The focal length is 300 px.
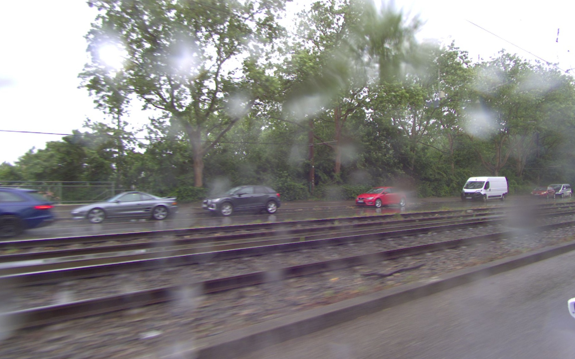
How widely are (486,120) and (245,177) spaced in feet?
97.3

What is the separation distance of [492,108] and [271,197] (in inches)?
1564

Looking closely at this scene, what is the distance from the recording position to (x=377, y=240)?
7384mm

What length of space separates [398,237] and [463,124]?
3066 cm

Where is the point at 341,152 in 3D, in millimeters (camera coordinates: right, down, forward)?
(5693, -2662, 31798)

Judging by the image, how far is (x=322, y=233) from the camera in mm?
7583

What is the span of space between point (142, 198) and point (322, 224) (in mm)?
8472

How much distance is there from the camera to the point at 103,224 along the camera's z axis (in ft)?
40.5

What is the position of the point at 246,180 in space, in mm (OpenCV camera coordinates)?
(-2999, 64, 22525)

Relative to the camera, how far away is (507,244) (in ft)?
22.8

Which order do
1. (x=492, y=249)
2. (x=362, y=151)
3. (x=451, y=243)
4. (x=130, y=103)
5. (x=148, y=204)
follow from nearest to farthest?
(x=492, y=249)
(x=451, y=243)
(x=148, y=204)
(x=130, y=103)
(x=362, y=151)

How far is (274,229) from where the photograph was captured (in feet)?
26.3

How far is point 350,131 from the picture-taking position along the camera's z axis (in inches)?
1124

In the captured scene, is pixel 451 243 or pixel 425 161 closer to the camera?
pixel 451 243

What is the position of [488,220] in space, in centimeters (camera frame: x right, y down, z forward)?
(720, 140, 1091)

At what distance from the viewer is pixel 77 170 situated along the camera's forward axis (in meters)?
19.4

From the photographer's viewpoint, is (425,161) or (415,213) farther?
(425,161)

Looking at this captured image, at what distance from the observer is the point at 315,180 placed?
2816cm

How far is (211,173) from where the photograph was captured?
22088 mm

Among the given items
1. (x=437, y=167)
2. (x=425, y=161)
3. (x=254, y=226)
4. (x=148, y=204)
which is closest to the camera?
(x=254, y=226)

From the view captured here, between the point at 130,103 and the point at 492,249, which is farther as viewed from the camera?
the point at 130,103

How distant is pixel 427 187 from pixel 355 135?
12.6 m

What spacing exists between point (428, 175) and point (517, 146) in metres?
32.0
